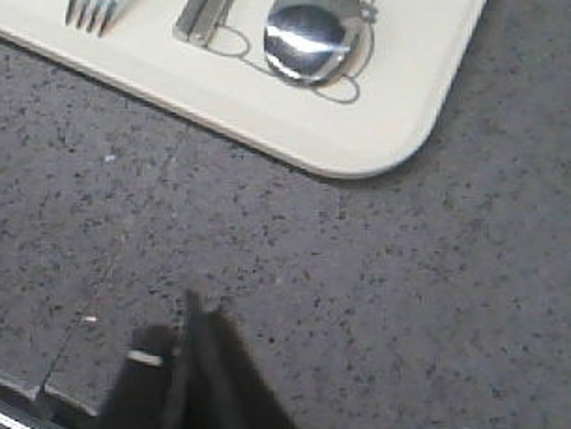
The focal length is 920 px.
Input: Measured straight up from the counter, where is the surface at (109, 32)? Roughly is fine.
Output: 0.00 m
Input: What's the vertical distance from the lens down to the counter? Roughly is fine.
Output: 0.30 m
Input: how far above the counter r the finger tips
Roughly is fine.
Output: 0.18 m
